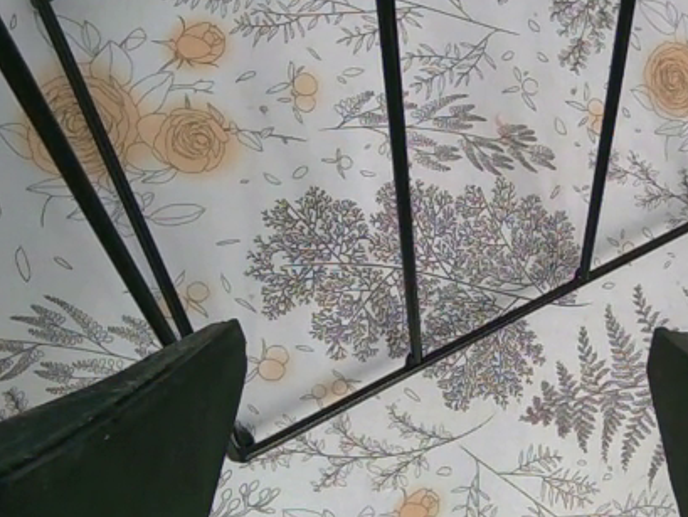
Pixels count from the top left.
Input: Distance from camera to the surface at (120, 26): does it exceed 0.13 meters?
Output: yes
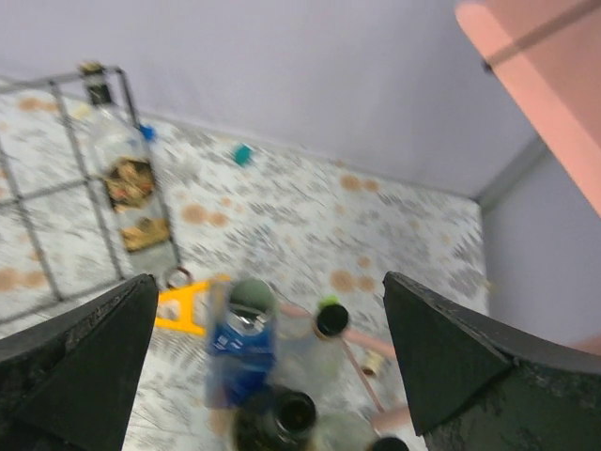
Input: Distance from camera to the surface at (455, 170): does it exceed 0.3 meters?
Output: yes
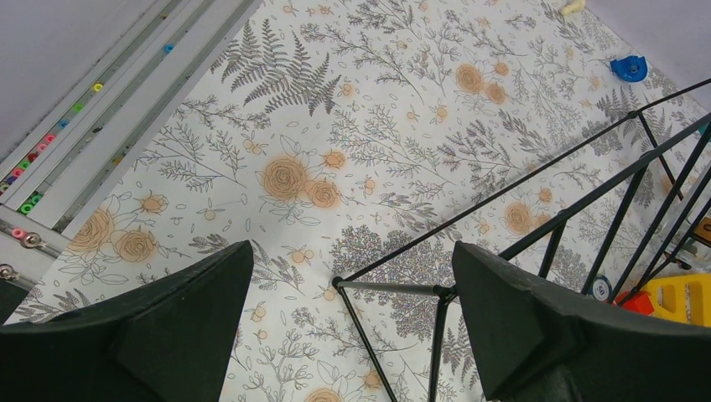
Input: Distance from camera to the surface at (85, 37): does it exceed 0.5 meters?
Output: no
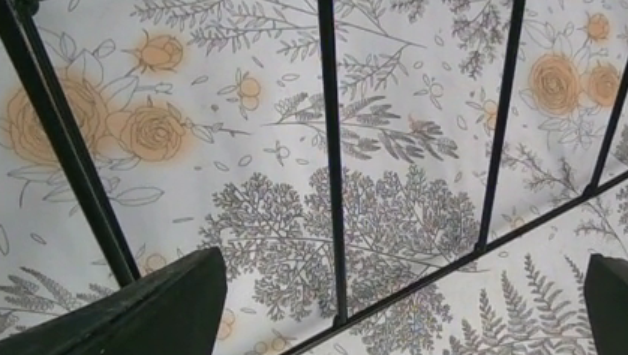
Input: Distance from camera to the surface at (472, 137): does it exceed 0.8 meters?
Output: no
